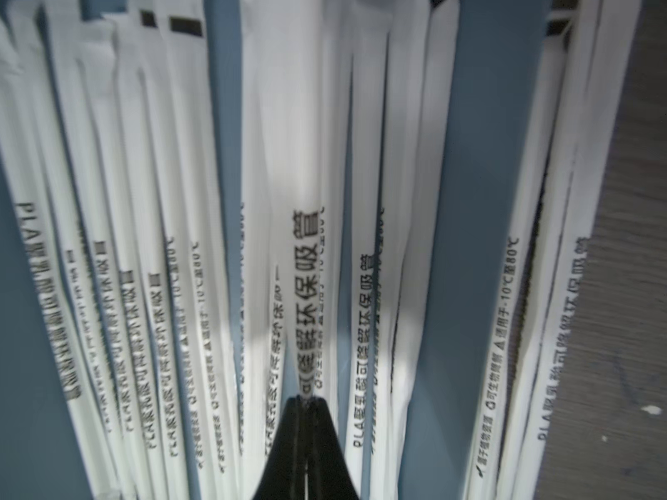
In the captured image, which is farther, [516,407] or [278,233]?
[516,407]

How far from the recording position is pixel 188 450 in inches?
5.02

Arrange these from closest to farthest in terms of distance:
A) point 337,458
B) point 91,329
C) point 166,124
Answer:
point 337,458, point 166,124, point 91,329

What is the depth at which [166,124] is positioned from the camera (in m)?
0.09

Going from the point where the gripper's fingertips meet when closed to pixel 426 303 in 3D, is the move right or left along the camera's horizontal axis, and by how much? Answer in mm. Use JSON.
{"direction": "right", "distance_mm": 42}

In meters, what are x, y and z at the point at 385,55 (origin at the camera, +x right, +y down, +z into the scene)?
(0.016, -0.057, 0.089)

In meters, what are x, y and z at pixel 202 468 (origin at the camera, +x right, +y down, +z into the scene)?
(-0.063, 0.098, 0.130)

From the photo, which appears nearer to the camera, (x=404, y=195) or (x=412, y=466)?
(x=404, y=195)

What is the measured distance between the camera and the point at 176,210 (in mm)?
100

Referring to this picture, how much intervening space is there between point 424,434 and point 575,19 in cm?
15.0

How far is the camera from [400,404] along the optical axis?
0.12 metres

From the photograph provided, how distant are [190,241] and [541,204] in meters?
0.13

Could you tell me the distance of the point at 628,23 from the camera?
9.4 cm

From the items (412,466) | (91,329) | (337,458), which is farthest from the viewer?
(412,466)

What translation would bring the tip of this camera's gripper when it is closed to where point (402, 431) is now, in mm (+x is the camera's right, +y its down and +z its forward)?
(36, 24, 32)

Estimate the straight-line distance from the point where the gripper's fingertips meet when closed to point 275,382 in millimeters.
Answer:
31

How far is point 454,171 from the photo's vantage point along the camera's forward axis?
100 mm

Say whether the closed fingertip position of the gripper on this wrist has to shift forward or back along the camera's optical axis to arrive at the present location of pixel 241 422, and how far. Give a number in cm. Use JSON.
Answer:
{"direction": "forward", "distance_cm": 3.0}

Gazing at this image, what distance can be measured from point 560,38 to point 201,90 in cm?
11.4

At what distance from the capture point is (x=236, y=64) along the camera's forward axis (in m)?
0.09

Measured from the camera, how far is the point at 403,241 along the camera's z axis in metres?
0.10

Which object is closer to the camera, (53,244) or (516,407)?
(53,244)

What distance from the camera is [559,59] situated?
0.09 meters

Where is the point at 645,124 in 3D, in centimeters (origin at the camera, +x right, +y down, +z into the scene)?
(10.8, -4.1, 10.5)

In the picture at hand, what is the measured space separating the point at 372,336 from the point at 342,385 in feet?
0.09

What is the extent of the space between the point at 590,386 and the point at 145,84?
0.696ft

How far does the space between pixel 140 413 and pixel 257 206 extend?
0.11 metres
